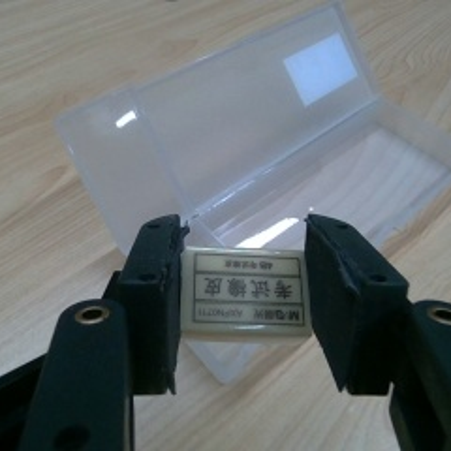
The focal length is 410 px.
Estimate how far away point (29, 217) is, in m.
0.24
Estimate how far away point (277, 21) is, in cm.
37.6
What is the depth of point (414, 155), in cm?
27.7
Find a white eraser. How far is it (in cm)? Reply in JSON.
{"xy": [243, 284], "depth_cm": 10.2}
